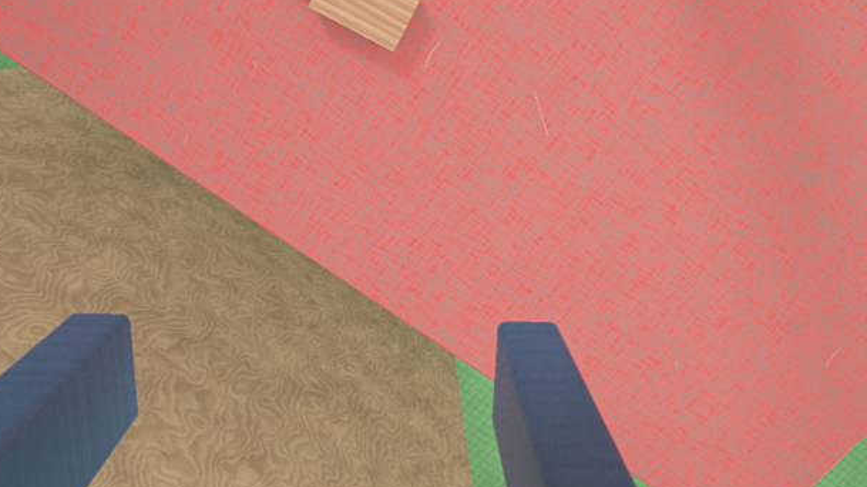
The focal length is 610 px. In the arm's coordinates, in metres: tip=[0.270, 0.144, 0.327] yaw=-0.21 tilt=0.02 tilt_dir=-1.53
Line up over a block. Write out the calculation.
Block: pixel (365, 0)
Going straight down, the gripper lands at: (382, 111)
Offset right in the image ≈ -0.010 m
Offset up in the image ≈ 0.076 m
Image right, in the arm's axes = (cos(yaw), sin(yaw)) = (cos(-0.21), sin(-0.21)) = (0.978, -0.208)
Image up, in the arm's axes = (-sin(yaw), cos(yaw)) = (0.208, 0.978)
Move = offset right × image right + offset up × image up = -0.010 × (0.978, -0.208) + 0.076 × (0.208, 0.978) = (0.006, 0.076) m
New position = tip + move = (0.270, 0.144) + (0.006, 0.076) = (0.276, 0.220) m
Length of the move = √(0.006² + 0.076²) = 0.076 m
Already lined up (within 0.02 m)? 0.076 ≥ 0.02, so no
